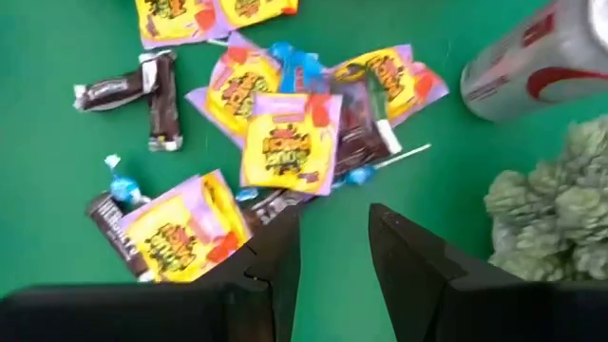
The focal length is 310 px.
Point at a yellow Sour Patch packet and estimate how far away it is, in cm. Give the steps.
Position in the image: (292, 132)
Edge pixels: (285, 187), (295, 94)
Span in the image = sqrt((295 - 285)^2 + (187 - 94)^2) = 94 px
Actual span: about 7.4 cm
Depth = focal length * actual span / span in the image = 310 * 7.4 / 94 = 24.4 cm
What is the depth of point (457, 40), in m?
0.282
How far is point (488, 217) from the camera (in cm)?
27.1
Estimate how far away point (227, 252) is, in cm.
25.5
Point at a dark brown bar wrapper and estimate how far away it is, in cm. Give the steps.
Position in the image: (104, 212)
Edge pixels: (94, 198), (149, 270)
Span in the image = sqrt((149 - 94)^2 + (270 - 198)^2) = 91 px
Actual span: about 7.9 cm
Depth = focal length * actual span / span in the image = 310 * 7.9 / 91 = 26.9 cm
